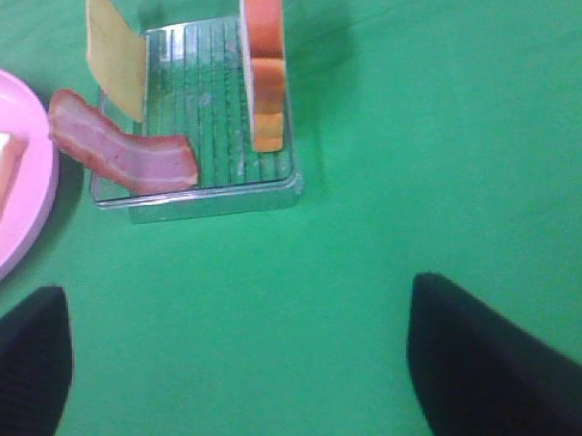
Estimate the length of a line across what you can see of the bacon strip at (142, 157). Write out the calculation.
Physical span ≈ 11.0 cm
Endpoints: (49, 120), (197, 180)
Apparent span = √((197 − 49)² + (180 − 120)²) = 160 px
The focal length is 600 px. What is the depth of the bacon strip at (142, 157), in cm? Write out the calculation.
Distance from the camera = focal length × physical span / apparent span = 600 × 11.0 / 160 = 41.2 cm
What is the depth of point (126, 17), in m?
0.507
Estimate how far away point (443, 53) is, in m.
0.427
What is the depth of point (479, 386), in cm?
9.2
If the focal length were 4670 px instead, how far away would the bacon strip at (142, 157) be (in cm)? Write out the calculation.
Distance from the camera = focal length × physical span / apparent span = 4670 × 11.0 / 160 = 321.1 cm
